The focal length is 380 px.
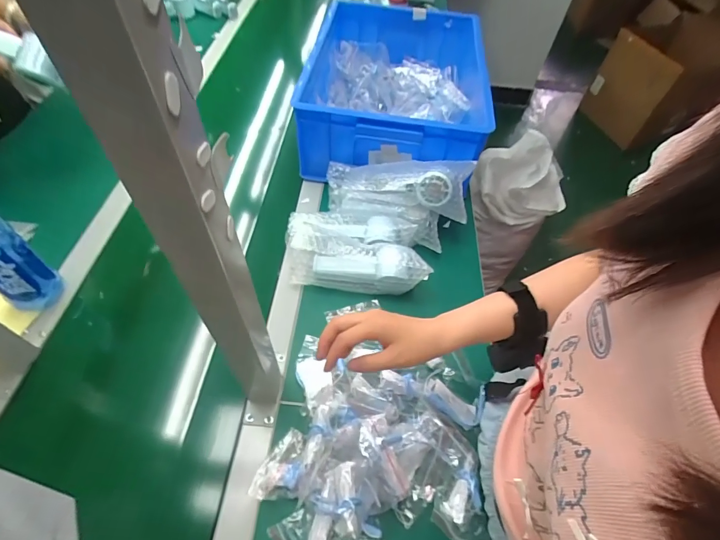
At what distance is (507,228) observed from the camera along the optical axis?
1326 mm

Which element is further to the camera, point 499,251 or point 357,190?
point 499,251

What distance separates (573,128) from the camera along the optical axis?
2347 mm

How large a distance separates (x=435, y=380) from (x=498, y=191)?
105.1 centimetres

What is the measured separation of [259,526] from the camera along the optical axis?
1.415 feet

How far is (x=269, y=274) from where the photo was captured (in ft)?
3.874

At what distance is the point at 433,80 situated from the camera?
0.918 metres

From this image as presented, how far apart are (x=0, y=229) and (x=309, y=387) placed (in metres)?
0.454

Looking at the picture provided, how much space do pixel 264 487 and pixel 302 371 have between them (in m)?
0.145

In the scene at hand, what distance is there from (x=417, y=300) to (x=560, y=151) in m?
2.043

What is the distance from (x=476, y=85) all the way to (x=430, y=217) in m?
0.679

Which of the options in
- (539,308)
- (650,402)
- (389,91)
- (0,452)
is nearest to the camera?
(650,402)

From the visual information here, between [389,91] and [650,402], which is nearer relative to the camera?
[650,402]

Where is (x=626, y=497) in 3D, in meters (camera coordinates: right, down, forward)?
(0.115, 0.099, 0.166)

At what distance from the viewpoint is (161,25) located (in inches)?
6.50

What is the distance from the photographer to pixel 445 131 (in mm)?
645

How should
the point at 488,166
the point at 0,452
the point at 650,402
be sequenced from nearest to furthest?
the point at 650,402 → the point at 0,452 → the point at 488,166

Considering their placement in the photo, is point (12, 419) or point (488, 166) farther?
point (488, 166)

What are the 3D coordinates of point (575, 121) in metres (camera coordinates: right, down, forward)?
(1.331, -0.919, 2.368)

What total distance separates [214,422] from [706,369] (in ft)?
3.200

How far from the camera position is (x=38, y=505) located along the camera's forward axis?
1.235ft

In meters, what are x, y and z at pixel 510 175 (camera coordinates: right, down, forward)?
(0.544, -0.341, 1.383)

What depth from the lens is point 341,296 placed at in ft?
2.022
